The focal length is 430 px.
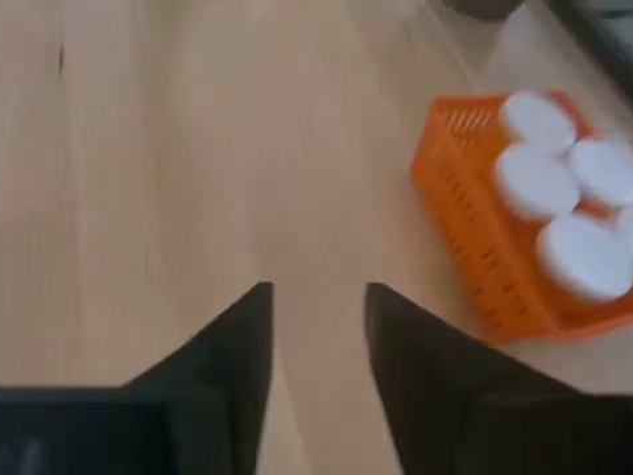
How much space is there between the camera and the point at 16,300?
198 mm

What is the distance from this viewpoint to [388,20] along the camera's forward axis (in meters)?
0.392

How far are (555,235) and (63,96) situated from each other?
0.977 feet

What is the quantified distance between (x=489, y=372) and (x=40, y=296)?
21.4 centimetres

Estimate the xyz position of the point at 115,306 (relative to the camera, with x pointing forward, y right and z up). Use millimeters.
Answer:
(210, -103, -35)

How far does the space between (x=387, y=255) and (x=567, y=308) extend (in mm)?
97

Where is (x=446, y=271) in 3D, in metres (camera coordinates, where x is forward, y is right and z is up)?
(0.277, 0.080, -0.021)

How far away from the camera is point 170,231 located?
239 mm

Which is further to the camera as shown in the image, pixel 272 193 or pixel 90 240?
pixel 272 193

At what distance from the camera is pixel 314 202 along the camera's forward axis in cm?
27.5

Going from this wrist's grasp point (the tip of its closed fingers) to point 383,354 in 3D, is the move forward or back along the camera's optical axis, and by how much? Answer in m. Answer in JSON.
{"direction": "back", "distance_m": 0.017}

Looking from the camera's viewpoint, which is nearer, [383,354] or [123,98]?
[383,354]

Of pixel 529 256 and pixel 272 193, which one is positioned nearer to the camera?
pixel 529 256

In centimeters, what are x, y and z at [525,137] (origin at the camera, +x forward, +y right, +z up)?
(25.9, 12.0, 5.8)

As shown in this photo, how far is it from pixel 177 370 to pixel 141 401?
1.13 inches

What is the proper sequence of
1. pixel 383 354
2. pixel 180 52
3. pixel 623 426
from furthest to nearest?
pixel 180 52 > pixel 383 354 > pixel 623 426

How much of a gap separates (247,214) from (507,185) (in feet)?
0.473

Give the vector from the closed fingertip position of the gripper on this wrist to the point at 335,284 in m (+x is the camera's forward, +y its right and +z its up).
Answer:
(0.141, 0.010, -0.009)

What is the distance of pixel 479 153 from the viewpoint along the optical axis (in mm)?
275

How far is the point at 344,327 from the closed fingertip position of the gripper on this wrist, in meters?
0.135

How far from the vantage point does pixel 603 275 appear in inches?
8.69

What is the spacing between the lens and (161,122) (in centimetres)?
27.4

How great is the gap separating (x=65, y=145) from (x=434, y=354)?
0.839ft

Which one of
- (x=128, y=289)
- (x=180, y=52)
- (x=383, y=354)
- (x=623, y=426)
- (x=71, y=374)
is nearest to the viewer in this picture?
(x=623, y=426)

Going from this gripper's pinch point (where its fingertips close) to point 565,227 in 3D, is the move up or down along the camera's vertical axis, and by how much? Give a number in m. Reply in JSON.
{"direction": "up", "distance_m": 0.023}

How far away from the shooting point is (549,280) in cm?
22.6

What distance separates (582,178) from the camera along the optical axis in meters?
0.256
